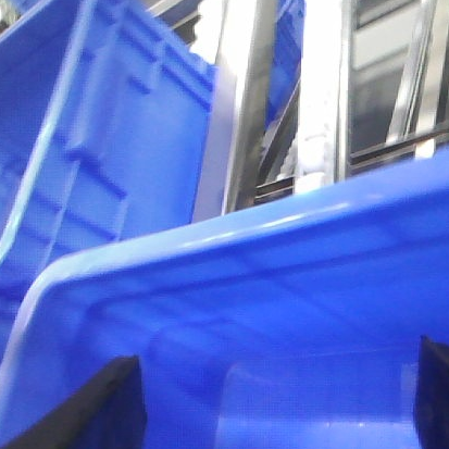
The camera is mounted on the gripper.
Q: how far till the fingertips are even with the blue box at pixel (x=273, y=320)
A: 173 millimeters.
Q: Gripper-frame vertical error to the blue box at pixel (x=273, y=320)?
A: 78 millimeters down.
